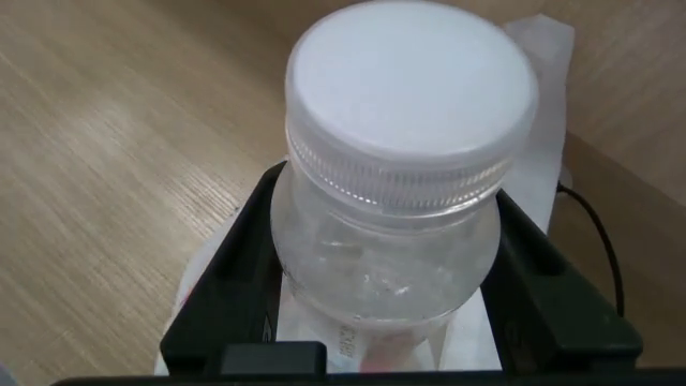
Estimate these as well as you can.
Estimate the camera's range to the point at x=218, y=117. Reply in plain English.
The camera depth at the point at x=218, y=117 is 32.3 cm.
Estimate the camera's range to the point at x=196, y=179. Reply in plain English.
The camera depth at the point at x=196, y=179 is 28.5 cm.
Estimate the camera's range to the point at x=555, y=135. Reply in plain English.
The camera depth at the point at x=555, y=135 is 25.8 cm.
